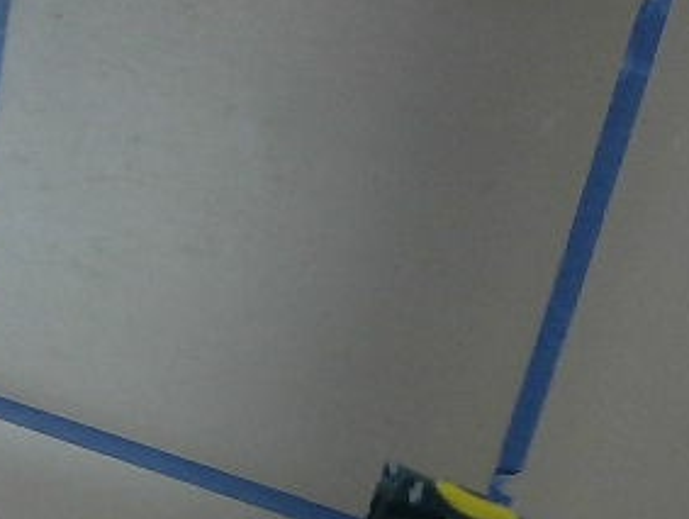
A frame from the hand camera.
1. Q: distance between the point at (130, 115) and the point at (646, 179)? Measure in metres. Digits only.
0.194
2. At what distance from the camera does the point at (130, 115) appear? Measure in metres. Digits only.
0.435
3. The point at (556, 471) is how far from the camera? Measure in metres. Digits only.
0.432
4. Distance of the point at (344, 3) from the lens? Measure in metres. Digits only.
0.406
5. From this vantage point, how far off is the point at (651, 369)? Measure in metres. Digits only.
0.414
